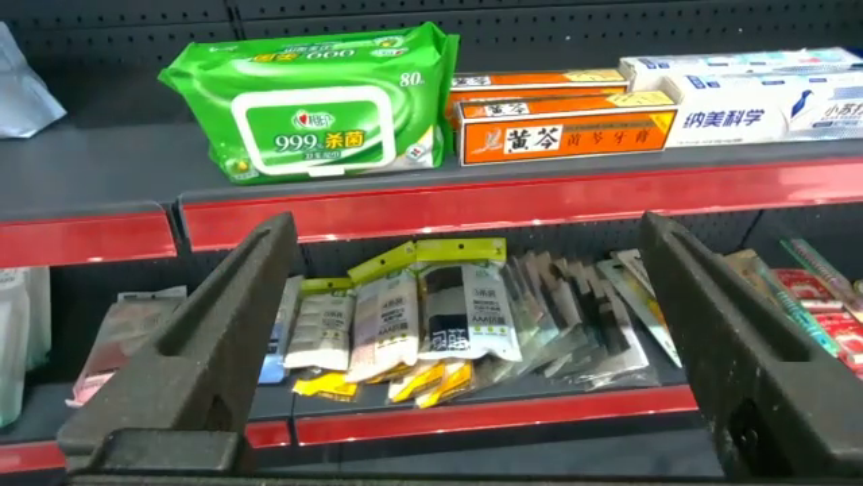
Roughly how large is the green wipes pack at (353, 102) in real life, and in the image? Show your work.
Real size ≈ 19.7 cm
Opposite edges: (196, 116), (448, 94)
Size in pixels = √((448 - 196)² + (116 - 94)²) = 253 px
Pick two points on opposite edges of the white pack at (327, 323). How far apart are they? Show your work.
Real size ≈ 8.9 cm
Opposite edges: (295, 321), (350, 326)
Size in pixels = √((350 - 295)² + (326 - 321)²) = 55 px
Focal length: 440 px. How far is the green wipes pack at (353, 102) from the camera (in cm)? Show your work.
Distance = focal length · real size / size in pixels = 440 · 19.7 / 253 = 34.3 cm
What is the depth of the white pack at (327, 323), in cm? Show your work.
Distance = focal length · real size / size in pixels = 440 · 8.9 / 55 = 71.2 cm
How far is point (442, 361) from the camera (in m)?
0.684
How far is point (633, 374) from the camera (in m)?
0.845
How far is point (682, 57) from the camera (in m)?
0.451
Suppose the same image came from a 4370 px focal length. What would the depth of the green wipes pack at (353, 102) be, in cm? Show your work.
Distance = focal length · real size / size in pixels = 4370 · 19.7 / 253 = 340.3 cm
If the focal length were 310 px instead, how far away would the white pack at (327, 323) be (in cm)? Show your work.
Distance = focal length · real size / size in pixels = 310 · 8.9 / 55 = 50.2 cm
